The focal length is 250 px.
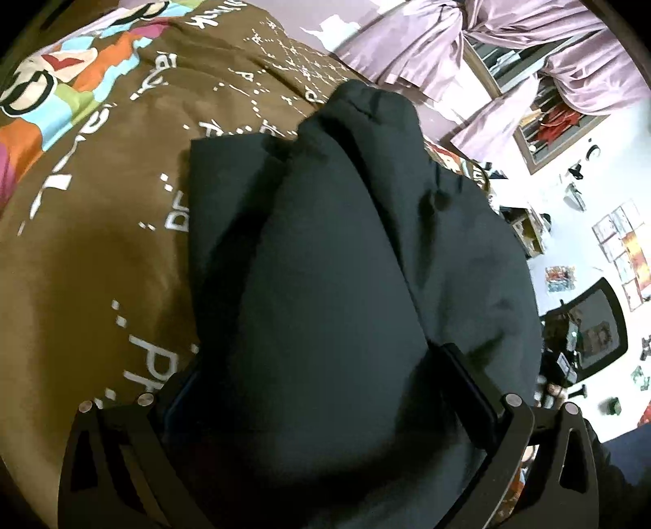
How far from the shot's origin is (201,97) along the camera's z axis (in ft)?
0.540

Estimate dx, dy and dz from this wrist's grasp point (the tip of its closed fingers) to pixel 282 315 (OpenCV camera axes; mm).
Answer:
(-15, -21, -48)

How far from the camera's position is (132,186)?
0.114m

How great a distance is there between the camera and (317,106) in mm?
271

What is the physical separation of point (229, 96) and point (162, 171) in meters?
0.118

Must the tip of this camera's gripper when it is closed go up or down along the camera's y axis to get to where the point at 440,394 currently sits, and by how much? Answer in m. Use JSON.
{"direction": "down", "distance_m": 0.019}

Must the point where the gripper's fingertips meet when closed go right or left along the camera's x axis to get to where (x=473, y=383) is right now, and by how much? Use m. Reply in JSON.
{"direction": "right", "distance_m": 0.054}

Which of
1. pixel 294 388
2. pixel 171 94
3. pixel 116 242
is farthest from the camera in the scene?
pixel 171 94

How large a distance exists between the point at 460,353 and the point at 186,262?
0.456 feet

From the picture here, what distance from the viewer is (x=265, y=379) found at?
7.3 centimetres

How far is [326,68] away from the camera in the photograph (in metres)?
0.555

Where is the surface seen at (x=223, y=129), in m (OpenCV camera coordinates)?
(-0.083, -0.116, 0.162)

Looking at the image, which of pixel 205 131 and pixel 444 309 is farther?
pixel 205 131

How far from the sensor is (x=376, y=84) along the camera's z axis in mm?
739

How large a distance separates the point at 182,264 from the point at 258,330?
6.7cm

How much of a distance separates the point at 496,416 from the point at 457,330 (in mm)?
60

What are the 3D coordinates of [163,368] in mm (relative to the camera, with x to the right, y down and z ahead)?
(-74, 43, 89)

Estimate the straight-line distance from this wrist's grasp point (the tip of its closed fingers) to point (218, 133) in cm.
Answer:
16.9

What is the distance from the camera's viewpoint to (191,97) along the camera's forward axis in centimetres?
15.9

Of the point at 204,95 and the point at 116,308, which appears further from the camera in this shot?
the point at 204,95

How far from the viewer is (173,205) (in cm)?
12.4

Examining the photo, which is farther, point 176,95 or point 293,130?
point 293,130

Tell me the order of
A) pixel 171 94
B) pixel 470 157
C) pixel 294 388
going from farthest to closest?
pixel 470 157 → pixel 171 94 → pixel 294 388

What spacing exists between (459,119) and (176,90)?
4.140 feet

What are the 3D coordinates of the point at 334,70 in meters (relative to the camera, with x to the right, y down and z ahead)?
(0.020, -0.629, 0.581)

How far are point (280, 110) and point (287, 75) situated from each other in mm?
100

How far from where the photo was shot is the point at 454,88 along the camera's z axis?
0.776 m
